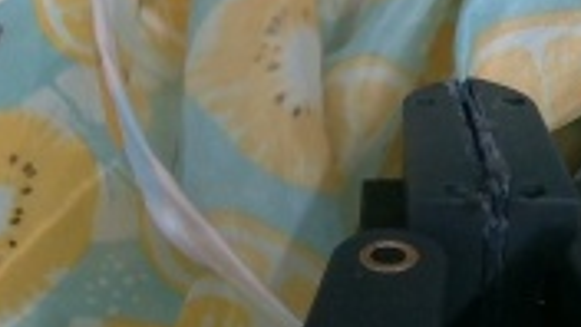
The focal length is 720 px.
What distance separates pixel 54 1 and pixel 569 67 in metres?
0.12

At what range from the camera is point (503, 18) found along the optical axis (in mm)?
145

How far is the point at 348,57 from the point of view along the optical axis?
15.9 cm

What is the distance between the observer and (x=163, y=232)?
154mm

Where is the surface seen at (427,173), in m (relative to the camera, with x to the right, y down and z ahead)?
(0.017, 0.001, 0.085)

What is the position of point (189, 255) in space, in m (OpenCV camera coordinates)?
(-0.019, 0.018, 0.145)

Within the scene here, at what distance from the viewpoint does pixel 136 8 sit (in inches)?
6.70

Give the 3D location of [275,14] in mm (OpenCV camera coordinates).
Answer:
(-3, -33, 159)

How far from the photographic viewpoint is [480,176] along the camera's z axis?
8.4 centimetres

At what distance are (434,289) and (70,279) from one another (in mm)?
109

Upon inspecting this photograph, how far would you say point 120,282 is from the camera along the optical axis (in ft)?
0.53

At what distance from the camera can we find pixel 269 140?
0.465 feet

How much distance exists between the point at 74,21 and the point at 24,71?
0.01 meters

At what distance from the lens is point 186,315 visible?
0.15m

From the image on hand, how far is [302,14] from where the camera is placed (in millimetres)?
161

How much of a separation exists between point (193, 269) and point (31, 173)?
41mm
